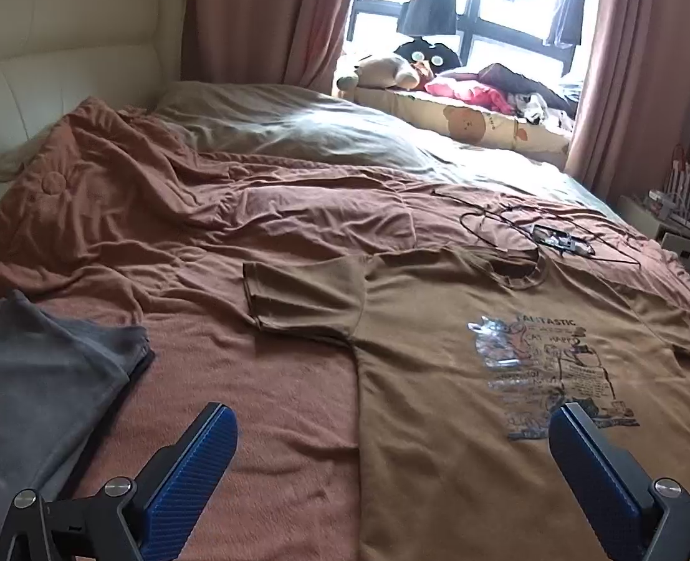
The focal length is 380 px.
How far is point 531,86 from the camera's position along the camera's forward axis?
1622mm

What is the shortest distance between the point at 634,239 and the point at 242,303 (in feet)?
3.434

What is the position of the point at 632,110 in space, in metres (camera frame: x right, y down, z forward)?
(1.326, -0.838, 1.314)

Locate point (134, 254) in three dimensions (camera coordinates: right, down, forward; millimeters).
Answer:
(-349, -46, 567)

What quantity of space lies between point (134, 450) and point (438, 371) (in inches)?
13.18

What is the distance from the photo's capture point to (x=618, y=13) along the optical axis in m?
1.073

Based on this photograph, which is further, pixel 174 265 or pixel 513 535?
pixel 174 265

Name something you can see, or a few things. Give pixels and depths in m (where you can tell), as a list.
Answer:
- rust-brown bedspread [169,247]: 0.617 m
- folded grey garment [0,410]
- brown T-shirt [449,422]: 0.355 m

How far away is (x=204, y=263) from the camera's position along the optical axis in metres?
0.593

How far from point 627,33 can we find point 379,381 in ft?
6.110

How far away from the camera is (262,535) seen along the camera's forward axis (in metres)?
0.249

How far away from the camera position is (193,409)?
0.348 m

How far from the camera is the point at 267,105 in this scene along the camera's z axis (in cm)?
123.2

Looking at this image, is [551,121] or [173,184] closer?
[173,184]

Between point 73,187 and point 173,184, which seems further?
point 173,184

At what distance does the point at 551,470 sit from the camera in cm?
30.3

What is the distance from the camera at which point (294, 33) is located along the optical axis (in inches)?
51.26

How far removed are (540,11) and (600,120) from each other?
862 millimetres
